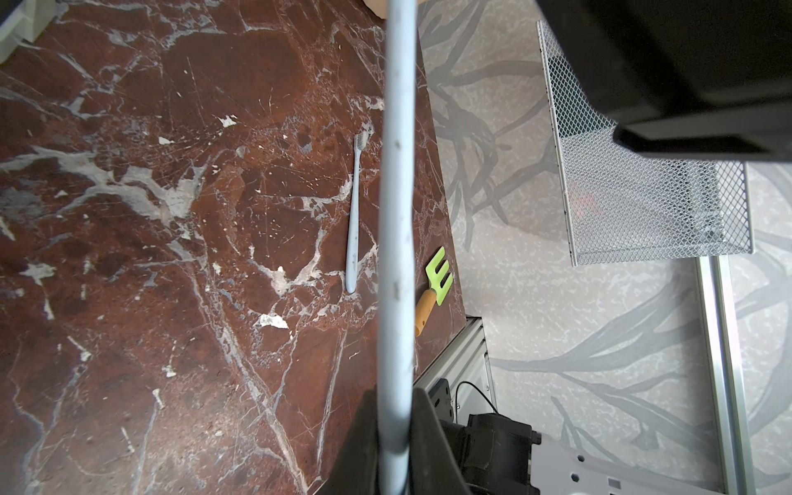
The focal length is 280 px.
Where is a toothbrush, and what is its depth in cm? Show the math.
Location: (361, 140)
Edges: (349, 292), (362, 132)
Size in the image = sqrt((362 - 349)^2 + (292 - 132)^2) = 161 px
Physical size ≈ 18.3 cm
Distance from the camera = focal length * physical size / size in the image = 280 * 18.3 / 161 = 31.8 cm
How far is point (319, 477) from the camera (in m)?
0.26
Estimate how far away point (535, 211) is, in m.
0.55
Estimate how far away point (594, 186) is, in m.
0.41
